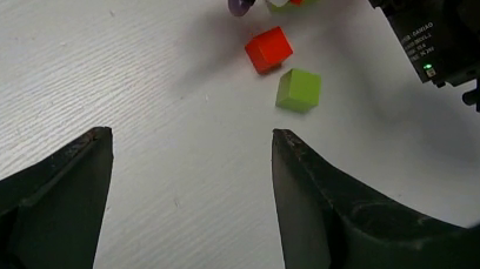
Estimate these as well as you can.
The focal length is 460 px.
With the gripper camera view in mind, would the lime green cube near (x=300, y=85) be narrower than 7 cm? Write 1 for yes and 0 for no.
1
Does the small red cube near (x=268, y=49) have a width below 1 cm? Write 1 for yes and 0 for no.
0
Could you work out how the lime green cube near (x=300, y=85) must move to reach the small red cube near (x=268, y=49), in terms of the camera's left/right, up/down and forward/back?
Left: 2.5 cm, up: 2.7 cm, back: 0.0 cm.
